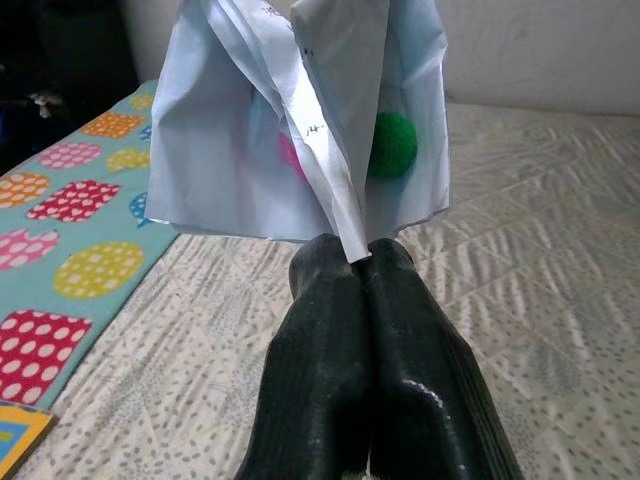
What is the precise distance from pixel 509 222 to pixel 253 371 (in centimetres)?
55.7

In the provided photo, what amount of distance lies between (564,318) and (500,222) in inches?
9.34

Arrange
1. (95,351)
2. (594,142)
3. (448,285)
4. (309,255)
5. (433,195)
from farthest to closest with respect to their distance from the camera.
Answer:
(594,142)
(448,285)
(95,351)
(433,195)
(309,255)

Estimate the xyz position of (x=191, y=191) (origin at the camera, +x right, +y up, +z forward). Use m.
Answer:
(-0.036, 0.013, 0.114)

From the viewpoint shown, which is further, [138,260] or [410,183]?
[138,260]

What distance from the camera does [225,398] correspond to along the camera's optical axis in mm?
488

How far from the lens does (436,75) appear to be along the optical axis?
0.403 ft

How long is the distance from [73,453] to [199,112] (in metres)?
0.481

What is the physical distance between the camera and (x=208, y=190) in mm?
117

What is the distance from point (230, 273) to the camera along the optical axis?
659mm

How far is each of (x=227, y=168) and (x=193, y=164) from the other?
1.0 centimetres

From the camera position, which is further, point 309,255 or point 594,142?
point 594,142

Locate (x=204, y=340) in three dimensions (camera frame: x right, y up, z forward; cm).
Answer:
(-15.7, -14.0, 55.5)

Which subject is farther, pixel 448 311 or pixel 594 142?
pixel 594 142

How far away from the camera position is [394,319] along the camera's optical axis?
6.6cm

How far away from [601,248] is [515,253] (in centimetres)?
16.5

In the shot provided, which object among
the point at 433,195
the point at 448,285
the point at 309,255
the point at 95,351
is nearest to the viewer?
the point at 309,255

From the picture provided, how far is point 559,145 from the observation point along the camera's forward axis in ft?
3.429

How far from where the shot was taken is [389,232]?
132mm

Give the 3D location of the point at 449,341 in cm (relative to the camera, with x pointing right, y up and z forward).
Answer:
(2.0, -1.6, 6.4)

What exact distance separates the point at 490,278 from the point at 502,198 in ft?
0.865

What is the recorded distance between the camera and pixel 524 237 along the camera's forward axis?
743 mm

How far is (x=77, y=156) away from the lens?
3.131 feet
